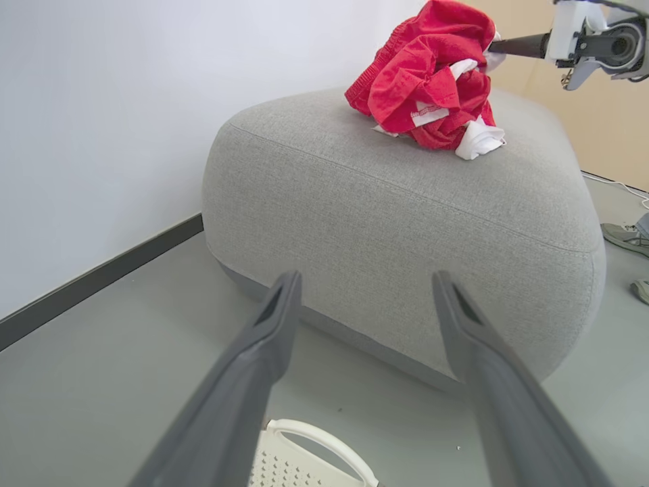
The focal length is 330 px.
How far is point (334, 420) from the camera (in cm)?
44.9
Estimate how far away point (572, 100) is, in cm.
158.1
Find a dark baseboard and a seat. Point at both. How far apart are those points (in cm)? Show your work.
Dark baseboard: at (70, 290), depth ≈ 50.3 cm
Seat: at (400, 223), depth ≈ 36.3 cm
Gap in the image plane ≈ 52.1 cm
Depth gap = 50.3 − 36.3 = 14.0 cm
Straight-line distance = √(gap in the image plane² + depth gap²) = √(52.1² + 14.0²) = 53.9 cm
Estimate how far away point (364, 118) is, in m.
0.44
